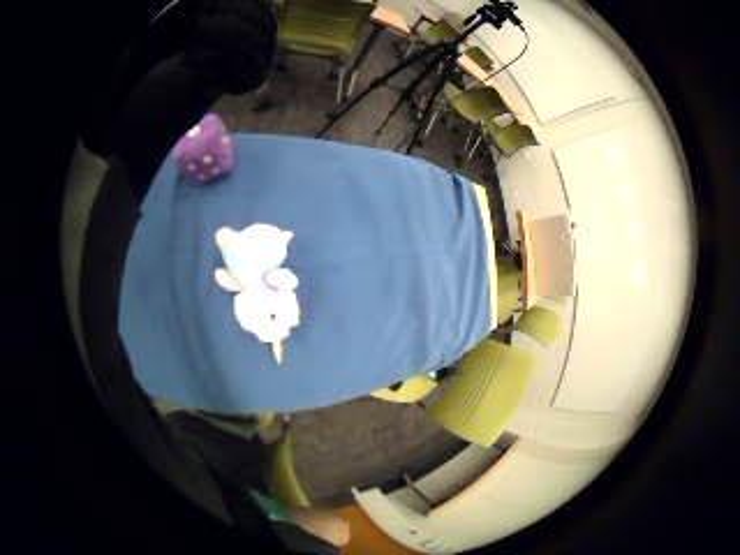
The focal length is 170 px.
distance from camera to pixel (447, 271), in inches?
approx. 14.1 in

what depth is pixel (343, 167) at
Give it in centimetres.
approx. 27.3 cm

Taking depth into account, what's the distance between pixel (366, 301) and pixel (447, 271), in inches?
approx. 7.6 in

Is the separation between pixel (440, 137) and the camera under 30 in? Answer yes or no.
no

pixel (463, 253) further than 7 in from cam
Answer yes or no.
yes

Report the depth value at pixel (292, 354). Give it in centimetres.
approx. 22.4 cm

